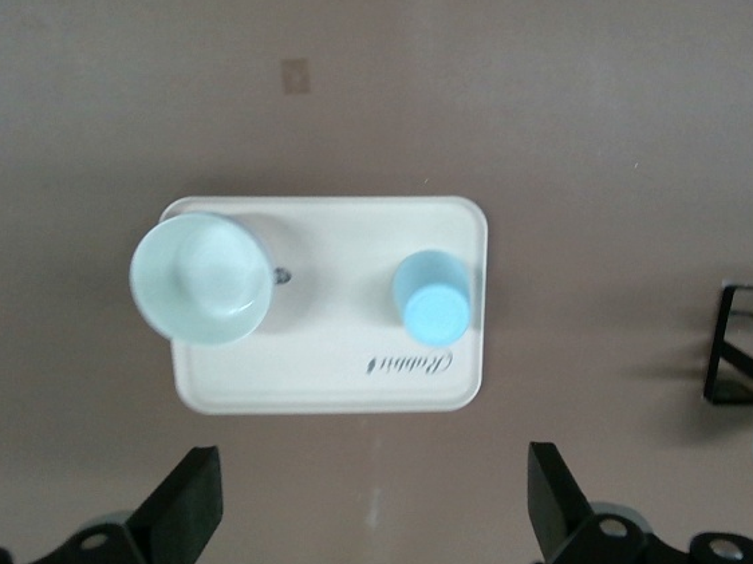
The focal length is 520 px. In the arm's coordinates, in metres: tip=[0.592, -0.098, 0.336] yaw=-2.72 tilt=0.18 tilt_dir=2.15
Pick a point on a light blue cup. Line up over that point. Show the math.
Light blue cup: pixel (430, 282)
Spot straight below the gripper: (388, 229)
Offset right in the picture: about 0.035 m
Offset up in the picture: about -0.028 m
Picture right, in the arm's axes = (cos(yaw), sin(yaw)) = (cos(-2.72), sin(-2.72)) = (-0.912, -0.409)
Picture up, in the arm's axes = (-sin(yaw), cos(yaw)) = (0.409, -0.912)
Move = offset right * picture right + offset up * picture up = 0.035 * (-0.912, -0.409) + (-0.028) * (0.409, -0.912) = (-0.043, 0.011) m
New position = tip + move = (0.592, -0.098) + (-0.043, 0.011) = (0.549, -0.087) m
Length of the move = sqrt((-0.043)^2 + 0.011^2) = 0.044 m
Lined up before moving (within 0.02 m)? 0.044 >= 0.02, so no
